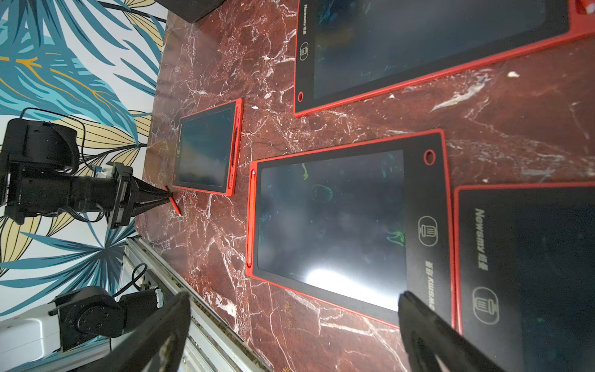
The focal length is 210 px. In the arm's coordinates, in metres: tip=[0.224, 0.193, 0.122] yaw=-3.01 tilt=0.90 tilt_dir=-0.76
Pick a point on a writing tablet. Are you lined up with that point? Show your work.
Writing tablet: pixel (523, 228)
Going straight down, the gripper lands at: (372, 267)
Offset right in the picture ~ 0.093 m
Offset up in the picture ~ 0.032 m
Picture right, in the arm's axes = (cos(yaw), sin(yaw)) = (cos(-3.01), sin(-3.01)) = (-0.991, -0.131)
Picture up, in the arm's axes = (-sin(yaw), cos(yaw)) = (0.131, -0.991)
Move = offset right * picture right + offset up * picture up = 0.093 * (-0.991, -0.131) + 0.032 * (0.131, -0.991) = (-0.088, -0.044) m
Goal = tip + move = (0.224, 0.193) + (-0.088, -0.044) = (0.136, 0.149) m
Length of the move = sqrt((-0.088)**2 + (-0.044)**2) = 0.098 m
Lined up (within 0.02 m)? 0.098 >= 0.02, so no
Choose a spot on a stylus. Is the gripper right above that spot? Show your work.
Stylus: pixel (176, 204)
Going straight down, the gripper lands at: (372, 267)
Offset right in the picture ~ -0.402 m
Offset up in the picture ~ 0.070 m
Picture right, in the arm's axes = (cos(yaw), sin(yaw)) = (cos(-3.01), sin(-3.01)) = (-0.991, -0.131)
Picture up, in the arm's axes = (-sin(yaw), cos(yaw)) = (0.131, -0.991)
Move = offset right * picture right + offset up * picture up = -0.402 * (-0.991, -0.131) + 0.070 * (0.131, -0.991) = (0.408, -0.017) m
Goal = tip + move = (0.224, 0.193) + (0.408, -0.017) = (0.632, 0.176) m
Length of the move = sqrt(0.408**2 + (-0.017)**2) = 0.408 m
Lined up (within 0.02 m)? 0.408 >= 0.02, so no
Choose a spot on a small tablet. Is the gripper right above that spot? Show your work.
Small tablet: pixel (207, 150)
Going straight down, the gripper lands at: (372, 267)
Offset right in the picture ~ -0.278 m
Offset up in the picture ~ 0.154 m
Picture right, in the arm's axes = (cos(yaw), sin(yaw)) = (cos(-3.01), sin(-3.01)) = (-0.991, -0.131)
Picture up, in the arm's axes = (-sin(yaw), cos(yaw)) = (0.131, -0.991)
Move = offset right * picture right + offset up * picture up = -0.278 * (-0.991, -0.131) + 0.154 * (0.131, -0.991) = (0.296, -0.116) m
Goal = tip + move = (0.224, 0.193) + (0.296, -0.116) = (0.520, 0.077) m
Length of the move = sqrt(0.296**2 + (-0.116)**2) = 0.318 m
Lined up (within 0.02 m)? 0.318 >= 0.02, so no
